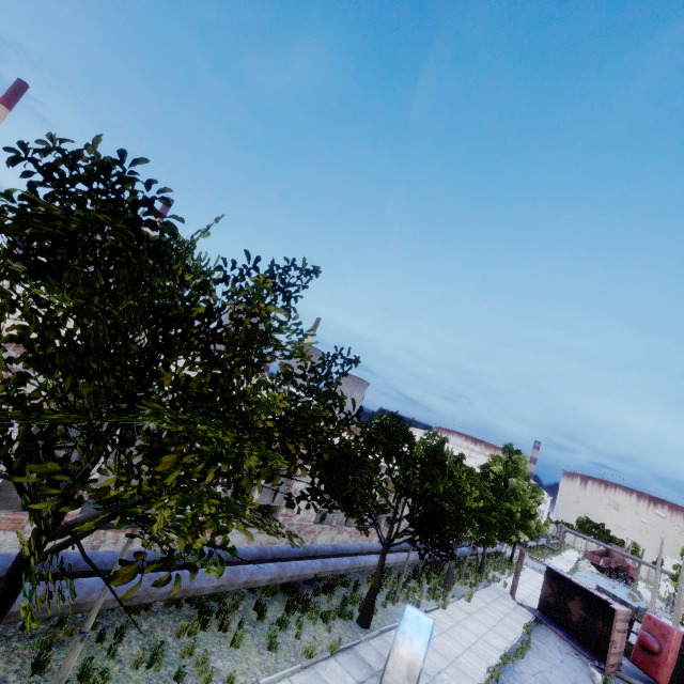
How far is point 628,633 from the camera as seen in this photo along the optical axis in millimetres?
22188

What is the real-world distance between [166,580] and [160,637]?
6.53m

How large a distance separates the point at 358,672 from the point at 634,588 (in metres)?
75.0

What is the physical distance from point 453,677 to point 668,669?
1511 centimetres

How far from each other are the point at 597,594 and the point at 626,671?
4.33 meters

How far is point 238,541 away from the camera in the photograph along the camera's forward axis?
1370 cm

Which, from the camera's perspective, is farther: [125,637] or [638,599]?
[638,599]

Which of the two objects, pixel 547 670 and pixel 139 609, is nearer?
pixel 139 609

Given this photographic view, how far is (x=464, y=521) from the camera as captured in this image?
1171 centimetres

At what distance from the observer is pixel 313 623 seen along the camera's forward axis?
11039 mm

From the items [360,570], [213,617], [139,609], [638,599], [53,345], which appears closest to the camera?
[53,345]

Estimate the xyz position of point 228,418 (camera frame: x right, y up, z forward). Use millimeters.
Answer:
(-1182, -793, 3551)

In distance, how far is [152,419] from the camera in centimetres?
320

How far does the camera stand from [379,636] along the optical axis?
12.0 metres

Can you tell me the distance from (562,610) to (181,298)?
2919 cm

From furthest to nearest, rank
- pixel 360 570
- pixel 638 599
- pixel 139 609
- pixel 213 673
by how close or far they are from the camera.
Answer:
pixel 638 599 → pixel 360 570 → pixel 139 609 → pixel 213 673

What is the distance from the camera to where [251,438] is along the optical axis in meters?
3.35

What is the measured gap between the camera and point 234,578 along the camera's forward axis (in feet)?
31.3

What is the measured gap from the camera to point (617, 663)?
17.3m

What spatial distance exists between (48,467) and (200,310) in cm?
214

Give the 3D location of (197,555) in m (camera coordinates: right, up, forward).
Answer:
(-1.84, -2.71, 4.34)

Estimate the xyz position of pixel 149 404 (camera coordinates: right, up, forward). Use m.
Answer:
(-1.61, -0.52, 2.85)

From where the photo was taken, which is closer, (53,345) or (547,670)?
(53,345)
